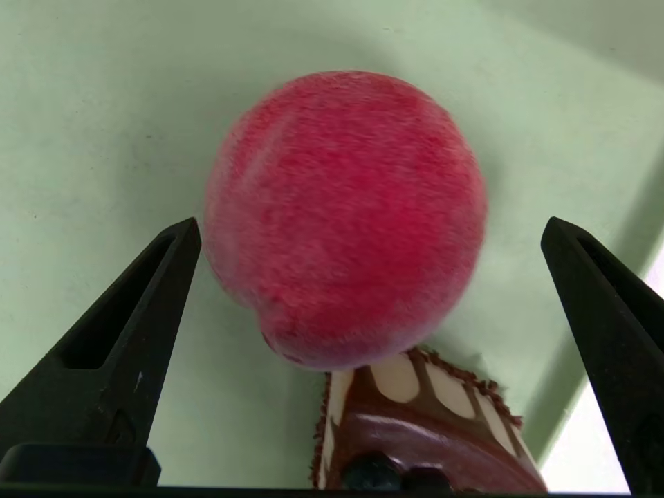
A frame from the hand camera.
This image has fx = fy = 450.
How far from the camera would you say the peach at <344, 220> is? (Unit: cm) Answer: 8.1
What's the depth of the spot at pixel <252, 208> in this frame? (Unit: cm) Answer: 8.5
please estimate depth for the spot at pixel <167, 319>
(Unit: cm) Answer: 9.6
